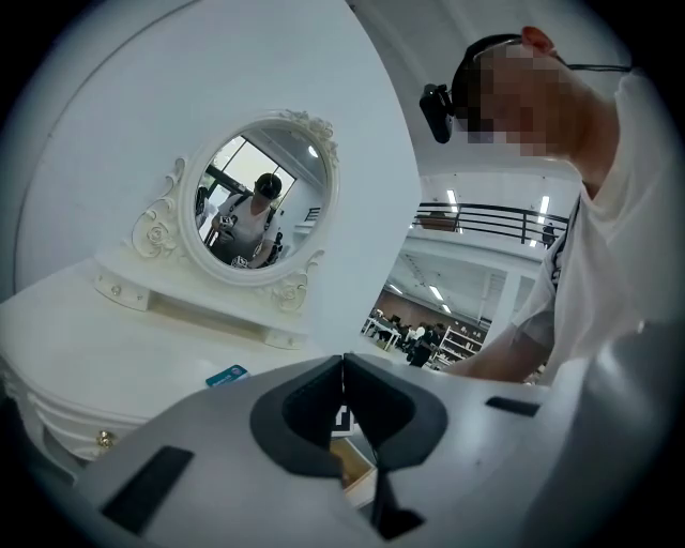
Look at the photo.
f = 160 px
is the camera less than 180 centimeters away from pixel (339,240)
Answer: yes
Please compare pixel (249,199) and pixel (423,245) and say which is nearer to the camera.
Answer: pixel (249,199)
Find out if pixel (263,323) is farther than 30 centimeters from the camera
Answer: yes
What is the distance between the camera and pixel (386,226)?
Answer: 95.2 centimeters
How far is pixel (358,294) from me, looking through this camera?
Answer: 95.5 centimeters
